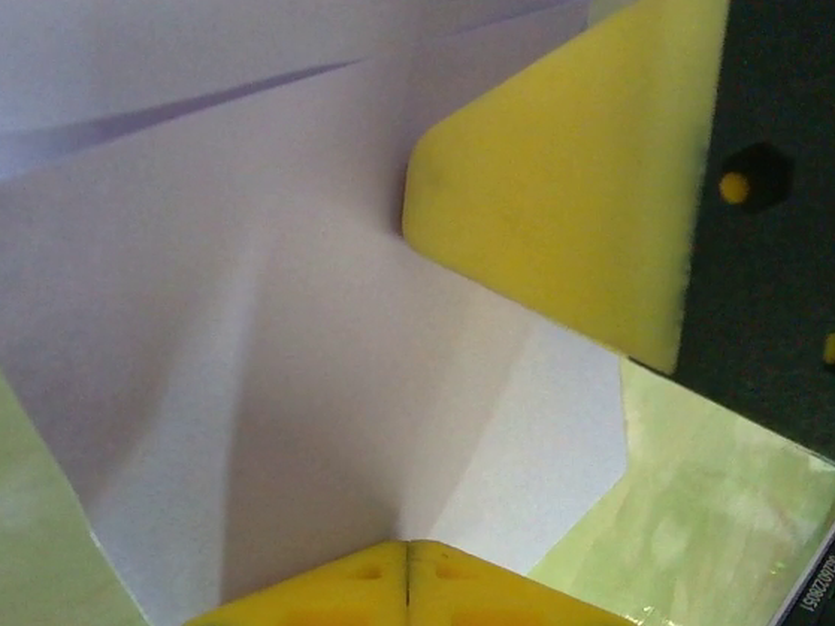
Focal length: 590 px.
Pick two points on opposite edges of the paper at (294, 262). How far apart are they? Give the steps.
Physical size ~ 6.3 cm
Endpoints: (248, 97), (374, 542)
Apparent size = sqrt((374 - 248)**2 + (542 - 97)**2) = 462 px
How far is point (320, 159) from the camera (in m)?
0.07
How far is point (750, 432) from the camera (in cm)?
19.3
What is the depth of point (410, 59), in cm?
7.6
